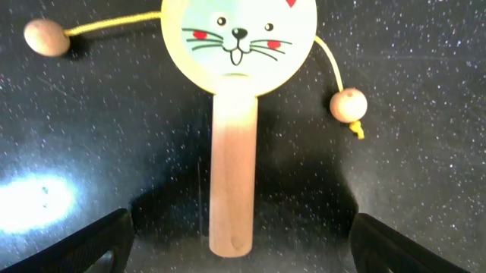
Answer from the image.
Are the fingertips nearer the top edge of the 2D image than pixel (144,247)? Yes.
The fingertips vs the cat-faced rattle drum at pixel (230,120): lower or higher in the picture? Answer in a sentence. In the picture, the fingertips appear lower than the cat-faced rattle drum at pixel (230,120).
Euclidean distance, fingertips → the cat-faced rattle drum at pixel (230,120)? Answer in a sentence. The distance from the fingertips to the cat-faced rattle drum at pixel (230,120) is 4.1 cm.
